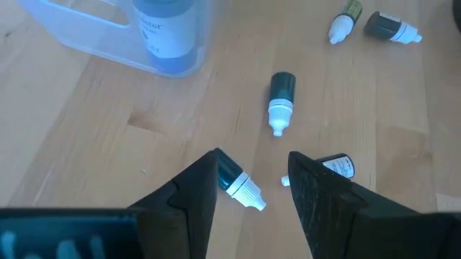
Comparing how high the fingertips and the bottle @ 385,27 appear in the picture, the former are lower.
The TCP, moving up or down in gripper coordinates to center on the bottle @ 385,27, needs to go 6.9 cm up.
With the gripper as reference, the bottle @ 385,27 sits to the right.
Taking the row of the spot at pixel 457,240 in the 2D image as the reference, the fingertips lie above it.
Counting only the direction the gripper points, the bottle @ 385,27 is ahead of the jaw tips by 13.4 cm.
